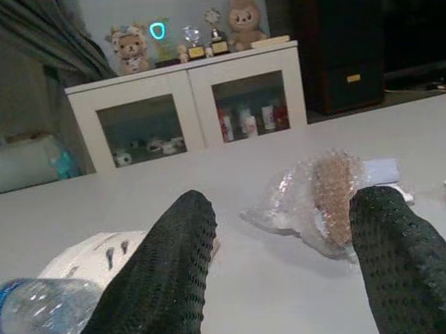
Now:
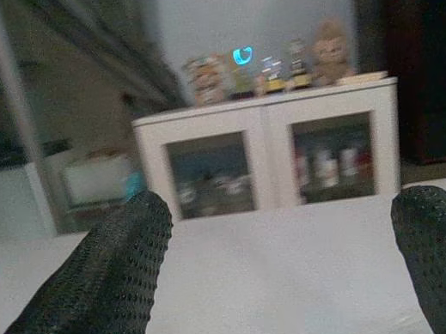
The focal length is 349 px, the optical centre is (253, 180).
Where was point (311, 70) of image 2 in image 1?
[227, 38]
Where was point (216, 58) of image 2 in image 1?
[137, 29]
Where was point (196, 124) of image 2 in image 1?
[126, 90]
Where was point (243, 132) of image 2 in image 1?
[172, 95]
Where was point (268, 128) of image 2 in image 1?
[193, 90]
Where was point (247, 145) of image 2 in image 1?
[177, 107]
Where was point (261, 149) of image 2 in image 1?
[189, 110]
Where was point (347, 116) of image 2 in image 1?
[261, 75]
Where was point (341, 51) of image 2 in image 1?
[253, 19]
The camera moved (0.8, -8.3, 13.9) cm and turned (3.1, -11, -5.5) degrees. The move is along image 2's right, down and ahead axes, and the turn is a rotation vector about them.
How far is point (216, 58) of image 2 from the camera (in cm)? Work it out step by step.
In image 1: (137, 29)
Lens distortion: small
With the camera's turn undone = (137, 29) rotated by (-3.1, 11, 5.5) degrees = (222, 50)
Shift in y = 50 - 58 = -8 px, too small to triangulate
Depth by eye: about 111.9 cm
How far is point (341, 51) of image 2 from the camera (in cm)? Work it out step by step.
In image 1: (253, 19)
Lens distortion: small
With the camera's turn undone = (253, 19) rotated by (-3.1, 11, 5.5) degrees = (335, 42)
Shift in y = 42 - 51 = -9 px, too small to triangulate
Depth by eye: about 114.7 cm
